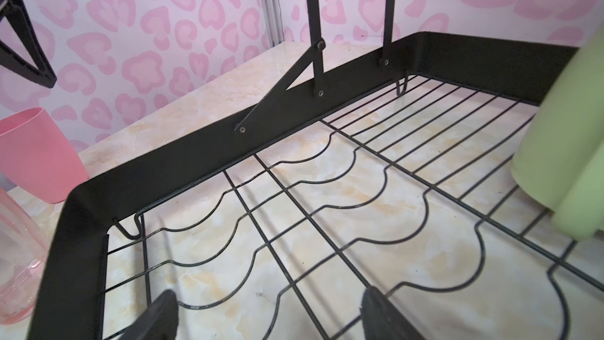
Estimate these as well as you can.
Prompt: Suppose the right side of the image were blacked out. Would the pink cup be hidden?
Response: no

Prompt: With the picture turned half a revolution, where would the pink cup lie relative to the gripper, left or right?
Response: right

